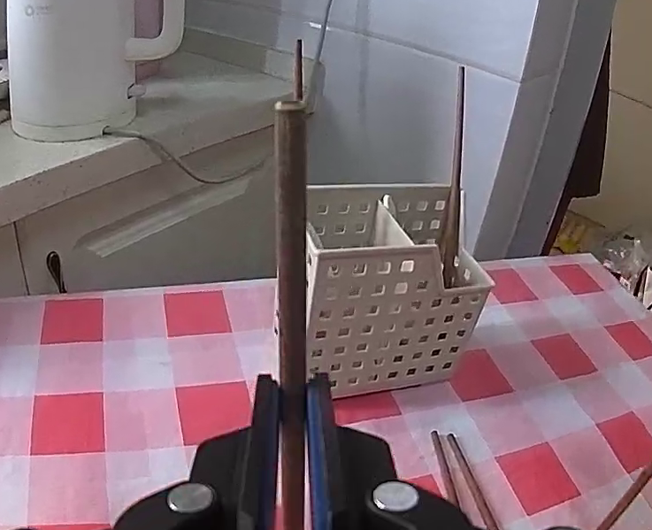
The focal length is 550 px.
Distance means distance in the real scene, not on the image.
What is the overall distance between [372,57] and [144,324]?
0.469 meters

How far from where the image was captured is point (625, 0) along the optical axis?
1840 millimetres

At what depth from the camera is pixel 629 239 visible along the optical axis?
1.988 metres

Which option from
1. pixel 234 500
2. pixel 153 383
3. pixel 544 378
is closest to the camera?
pixel 234 500

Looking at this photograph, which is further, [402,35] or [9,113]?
[402,35]

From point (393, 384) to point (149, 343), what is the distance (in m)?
0.207

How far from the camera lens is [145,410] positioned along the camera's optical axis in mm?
386

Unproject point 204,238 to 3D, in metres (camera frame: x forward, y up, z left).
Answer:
(0.767, 0.038, 0.173)

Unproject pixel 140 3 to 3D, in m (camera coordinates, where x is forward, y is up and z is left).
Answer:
(0.528, 0.288, 0.202)

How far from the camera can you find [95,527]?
0.975ft

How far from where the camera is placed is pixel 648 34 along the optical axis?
1.849m

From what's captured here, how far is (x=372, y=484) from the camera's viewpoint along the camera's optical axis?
8.7 cm

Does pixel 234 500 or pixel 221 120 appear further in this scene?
pixel 221 120

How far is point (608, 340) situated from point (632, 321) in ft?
0.214

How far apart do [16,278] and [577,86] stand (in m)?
0.806

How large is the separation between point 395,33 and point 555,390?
1.569ft

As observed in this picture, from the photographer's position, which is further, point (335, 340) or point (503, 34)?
point (503, 34)

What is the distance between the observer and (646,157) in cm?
206.9

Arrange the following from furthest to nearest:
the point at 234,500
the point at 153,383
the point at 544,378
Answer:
the point at 544,378, the point at 153,383, the point at 234,500

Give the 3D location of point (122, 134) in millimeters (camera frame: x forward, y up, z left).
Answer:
(552, 141, 219)

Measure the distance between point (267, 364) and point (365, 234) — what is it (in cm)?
13.5

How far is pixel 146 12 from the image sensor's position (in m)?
0.535

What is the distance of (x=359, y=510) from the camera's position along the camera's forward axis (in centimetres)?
8.1
